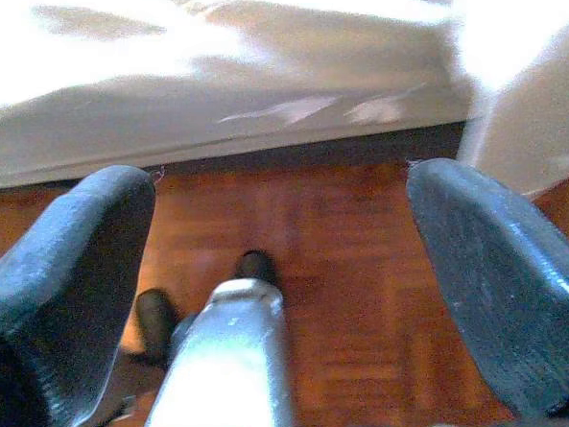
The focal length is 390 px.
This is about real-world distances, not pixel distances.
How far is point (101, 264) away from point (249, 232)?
0.58 meters

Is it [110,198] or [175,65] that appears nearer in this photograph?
[110,198]

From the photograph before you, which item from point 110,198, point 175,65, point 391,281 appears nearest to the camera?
point 110,198

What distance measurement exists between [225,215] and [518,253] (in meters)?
0.61

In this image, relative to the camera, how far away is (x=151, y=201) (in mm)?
97

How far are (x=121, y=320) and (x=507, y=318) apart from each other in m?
0.07

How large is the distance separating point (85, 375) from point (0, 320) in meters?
0.02

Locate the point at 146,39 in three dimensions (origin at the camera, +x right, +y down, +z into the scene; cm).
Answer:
(-7.8, -9.8, 21.4)

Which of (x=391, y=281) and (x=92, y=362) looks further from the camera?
(x=391, y=281)

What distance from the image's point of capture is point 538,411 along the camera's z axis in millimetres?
61

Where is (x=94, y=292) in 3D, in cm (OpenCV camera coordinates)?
(-3.4, 1.4, 6.8)

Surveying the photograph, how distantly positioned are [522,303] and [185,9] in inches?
8.14

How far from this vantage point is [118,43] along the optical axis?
0.22 meters

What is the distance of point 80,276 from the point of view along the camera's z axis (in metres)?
0.06

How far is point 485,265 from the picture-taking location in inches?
2.75

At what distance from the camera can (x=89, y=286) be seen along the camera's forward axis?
6.6cm

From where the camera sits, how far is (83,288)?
0.211 ft

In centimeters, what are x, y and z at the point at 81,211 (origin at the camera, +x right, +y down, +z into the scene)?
(-3.6, 0.0, 6.8)

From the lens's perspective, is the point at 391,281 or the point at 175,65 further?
the point at 391,281

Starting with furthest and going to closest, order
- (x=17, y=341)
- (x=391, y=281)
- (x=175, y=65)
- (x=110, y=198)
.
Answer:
(x=391, y=281)
(x=175, y=65)
(x=110, y=198)
(x=17, y=341)

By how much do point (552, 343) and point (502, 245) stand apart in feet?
0.05

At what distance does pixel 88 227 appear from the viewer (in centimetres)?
6.6

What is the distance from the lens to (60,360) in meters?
0.06
